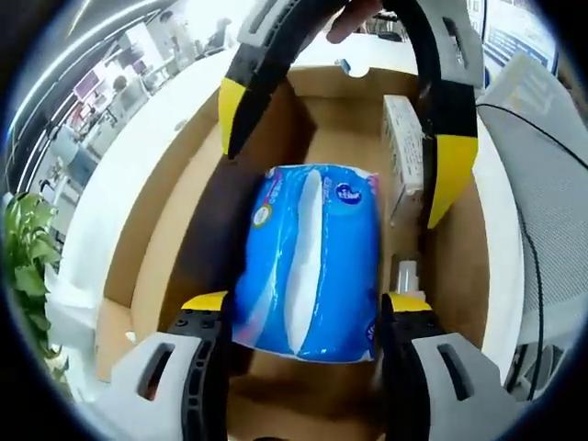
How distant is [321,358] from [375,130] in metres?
0.231

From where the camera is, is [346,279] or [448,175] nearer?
[448,175]

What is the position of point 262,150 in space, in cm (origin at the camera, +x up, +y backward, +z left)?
(5.4, -15.7, 3.4)

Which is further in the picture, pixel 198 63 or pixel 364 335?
pixel 198 63

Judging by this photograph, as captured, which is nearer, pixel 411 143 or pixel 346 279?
pixel 346 279

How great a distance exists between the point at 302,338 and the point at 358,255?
53mm

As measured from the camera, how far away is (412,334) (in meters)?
0.059

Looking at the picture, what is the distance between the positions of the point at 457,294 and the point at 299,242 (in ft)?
0.320

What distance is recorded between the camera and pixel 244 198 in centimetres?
14.2

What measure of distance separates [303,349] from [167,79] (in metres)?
4.363

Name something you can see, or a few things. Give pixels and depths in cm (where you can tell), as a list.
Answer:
- blue plastic tissue pack [307,262]: 10.1 cm
- long white carton [401,138]: 13.0 cm
- open cardboard shoe box [175,230]

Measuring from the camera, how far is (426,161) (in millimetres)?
75

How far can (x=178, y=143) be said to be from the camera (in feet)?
0.709

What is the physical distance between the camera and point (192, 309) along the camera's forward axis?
0.082 metres

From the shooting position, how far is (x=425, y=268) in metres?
0.131

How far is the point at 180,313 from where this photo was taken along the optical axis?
76mm

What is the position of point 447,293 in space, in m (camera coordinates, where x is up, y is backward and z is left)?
(-0.049, -0.087, -0.089)

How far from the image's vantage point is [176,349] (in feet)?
0.165
